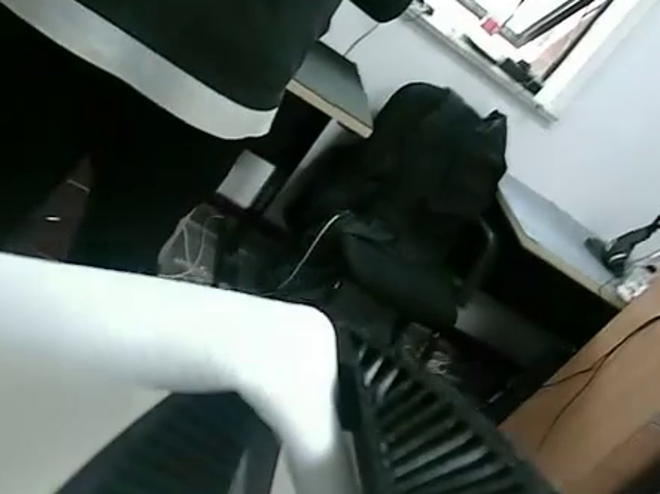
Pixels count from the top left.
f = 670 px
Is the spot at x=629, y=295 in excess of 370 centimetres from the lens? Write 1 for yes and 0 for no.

0

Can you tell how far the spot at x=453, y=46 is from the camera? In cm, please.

~229.1 centimetres

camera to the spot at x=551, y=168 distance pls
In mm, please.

~2517 millimetres

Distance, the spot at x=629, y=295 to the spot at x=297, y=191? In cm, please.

~109.6 centimetres

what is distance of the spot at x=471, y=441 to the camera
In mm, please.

~99 millimetres

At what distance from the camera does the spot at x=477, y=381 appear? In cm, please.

~250.1 centimetres

